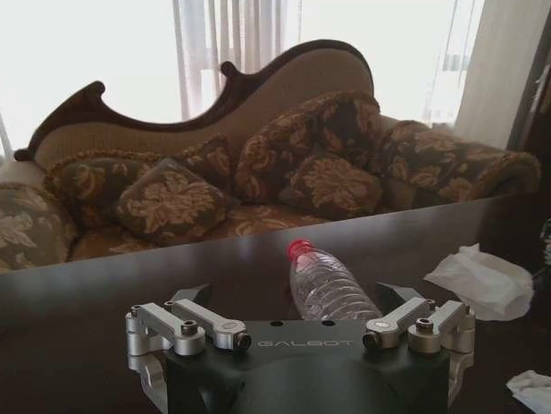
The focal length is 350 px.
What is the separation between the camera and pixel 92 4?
172.7 cm

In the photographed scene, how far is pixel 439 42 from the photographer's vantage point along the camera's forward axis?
2.57m

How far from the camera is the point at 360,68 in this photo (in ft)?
5.65

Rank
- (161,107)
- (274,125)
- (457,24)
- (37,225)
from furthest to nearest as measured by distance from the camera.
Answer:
(457,24) > (161,107) > (274,125) > (37,225)

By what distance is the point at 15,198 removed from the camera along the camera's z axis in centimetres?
109.6

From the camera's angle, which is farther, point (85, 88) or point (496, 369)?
point (85, 88)

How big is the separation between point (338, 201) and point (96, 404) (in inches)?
45.47

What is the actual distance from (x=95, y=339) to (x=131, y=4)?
193.8 centimetres

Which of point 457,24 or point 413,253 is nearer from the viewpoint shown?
point 413,253

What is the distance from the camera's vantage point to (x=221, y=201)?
4.224ft

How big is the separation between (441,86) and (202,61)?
6.109 ft

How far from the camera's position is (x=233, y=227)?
1.27 metres

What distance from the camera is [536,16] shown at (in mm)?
1755

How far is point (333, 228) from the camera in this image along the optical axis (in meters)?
0.54

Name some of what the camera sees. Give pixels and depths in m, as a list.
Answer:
- bottle [329,288]: 0.302 m
- tissue [480,280]: 0.390 m

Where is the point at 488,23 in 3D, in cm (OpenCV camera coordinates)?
(121.0, -104.3, 199.6)

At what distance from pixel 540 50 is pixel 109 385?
89.22 inches

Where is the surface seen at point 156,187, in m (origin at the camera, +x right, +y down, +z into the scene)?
(-0.428, -0.071, 1.270)
